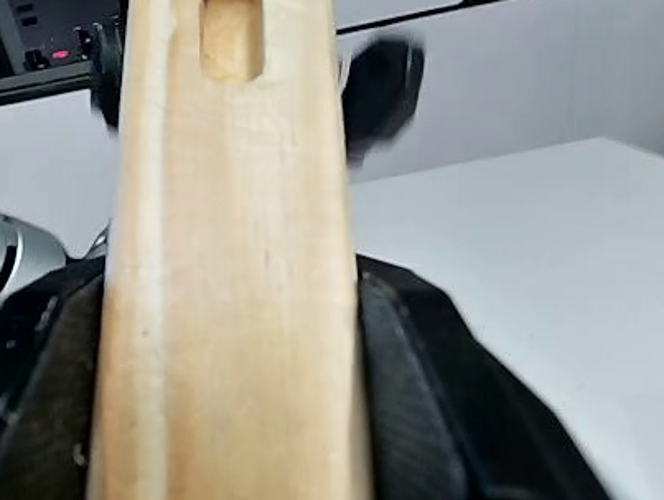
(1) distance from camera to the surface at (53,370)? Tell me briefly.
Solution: In camera coordinates, the surface at (53,370) has a depth of 5.9 centimeters.
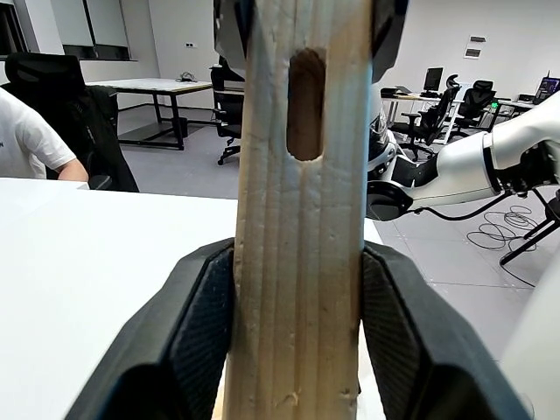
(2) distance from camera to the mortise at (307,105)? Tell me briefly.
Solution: In camera coordinates, the mortise at (307,105) has a depth of 9.1 centimeters.
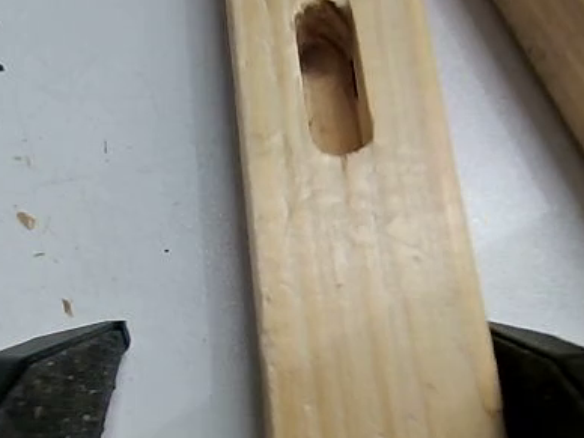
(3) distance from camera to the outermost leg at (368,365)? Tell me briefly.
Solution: In camera coordinates, the outermost leg at (368,365) has a depth of 7.1 centimeters.
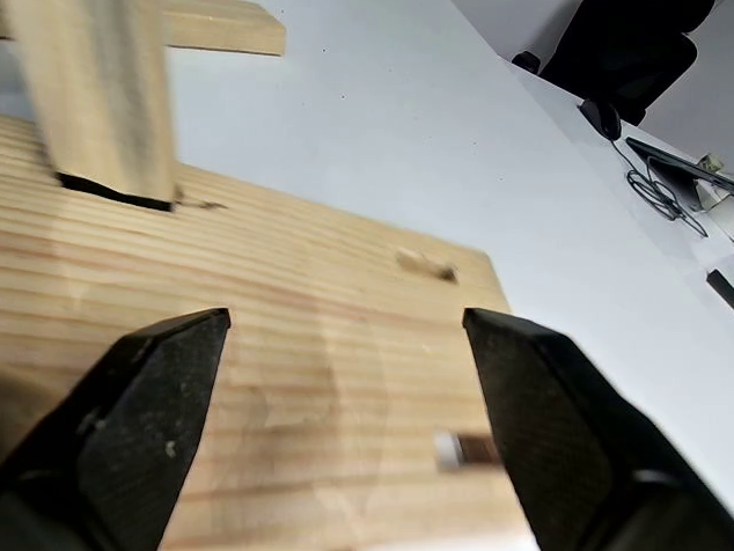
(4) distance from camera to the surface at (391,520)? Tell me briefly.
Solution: In camera coordinates, the surface at (391,520) has a depth of 10.5 centimeters.
